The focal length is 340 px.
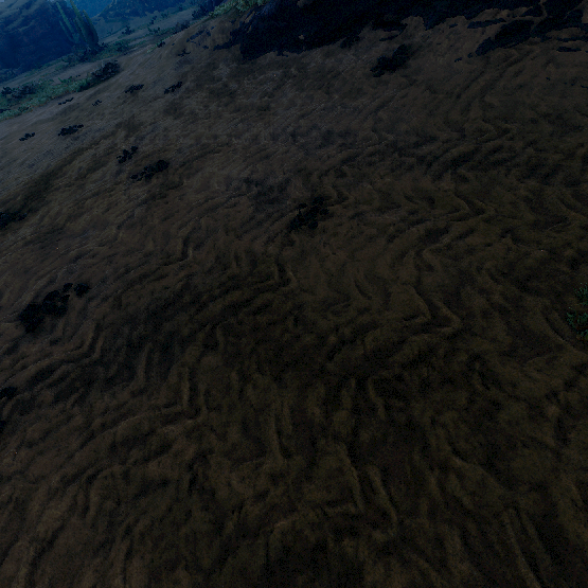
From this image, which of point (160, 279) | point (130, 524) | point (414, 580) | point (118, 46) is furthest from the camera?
point (118, 46)

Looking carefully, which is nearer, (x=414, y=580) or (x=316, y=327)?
(x=414, y=580)

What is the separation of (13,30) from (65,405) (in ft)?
139

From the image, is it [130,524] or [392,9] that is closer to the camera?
[130,524]

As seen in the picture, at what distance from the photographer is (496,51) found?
4.73m

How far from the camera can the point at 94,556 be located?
196 centimetres

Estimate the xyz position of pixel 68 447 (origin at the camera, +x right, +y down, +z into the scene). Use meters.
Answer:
(-1.72, 1.17, 2.51)

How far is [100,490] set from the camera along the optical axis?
2.23 m

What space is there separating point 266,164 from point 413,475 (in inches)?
176

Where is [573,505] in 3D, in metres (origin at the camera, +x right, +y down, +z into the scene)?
(1.36, 1.03, 1.74)

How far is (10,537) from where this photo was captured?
209cm

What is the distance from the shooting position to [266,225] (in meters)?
3.99

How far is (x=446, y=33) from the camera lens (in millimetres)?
5601

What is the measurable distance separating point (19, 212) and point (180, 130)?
3495mm

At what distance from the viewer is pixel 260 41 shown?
31.3ft

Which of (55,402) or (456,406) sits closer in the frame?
(456,406)

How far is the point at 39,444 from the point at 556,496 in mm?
3398

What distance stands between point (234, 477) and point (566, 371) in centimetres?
215

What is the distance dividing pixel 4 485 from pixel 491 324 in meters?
3.65

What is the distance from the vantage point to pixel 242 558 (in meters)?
1.83

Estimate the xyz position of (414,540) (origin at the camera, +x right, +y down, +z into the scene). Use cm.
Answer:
(61, 125, 177)

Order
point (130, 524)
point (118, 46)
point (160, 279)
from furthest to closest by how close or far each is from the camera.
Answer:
point (118, 46) → point (160, 279) → point (130, 524)

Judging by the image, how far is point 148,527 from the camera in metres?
2.02
